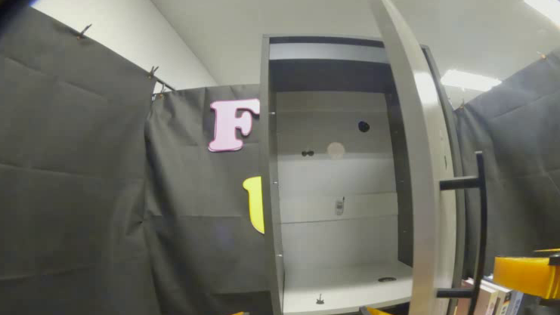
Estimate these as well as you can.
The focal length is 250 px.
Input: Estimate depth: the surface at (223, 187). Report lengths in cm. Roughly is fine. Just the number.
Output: 113
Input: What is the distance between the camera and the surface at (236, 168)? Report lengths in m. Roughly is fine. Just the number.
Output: 1.16
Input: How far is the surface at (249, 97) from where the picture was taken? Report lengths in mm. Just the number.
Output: 1312
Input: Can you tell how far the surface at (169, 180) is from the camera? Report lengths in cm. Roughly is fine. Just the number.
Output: 112
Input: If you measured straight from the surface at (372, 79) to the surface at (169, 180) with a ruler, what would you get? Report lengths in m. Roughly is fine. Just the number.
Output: 1.02
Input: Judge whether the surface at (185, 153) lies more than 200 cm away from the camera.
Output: Nope
